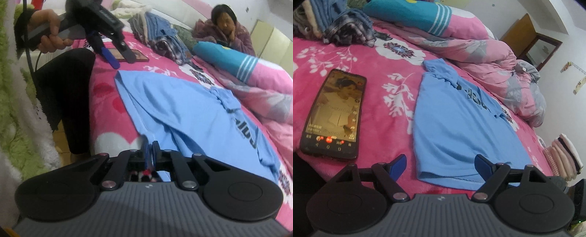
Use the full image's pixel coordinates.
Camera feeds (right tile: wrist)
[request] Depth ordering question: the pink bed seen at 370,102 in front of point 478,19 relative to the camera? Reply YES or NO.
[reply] YES
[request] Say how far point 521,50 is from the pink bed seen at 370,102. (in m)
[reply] About 3.315 m
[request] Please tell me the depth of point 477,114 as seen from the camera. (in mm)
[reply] About 406 mm
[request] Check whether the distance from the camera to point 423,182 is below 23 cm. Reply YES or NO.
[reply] YES
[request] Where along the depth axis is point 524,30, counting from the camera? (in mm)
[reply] About 1876 mm
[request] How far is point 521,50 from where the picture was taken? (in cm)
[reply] About 234.2 cm
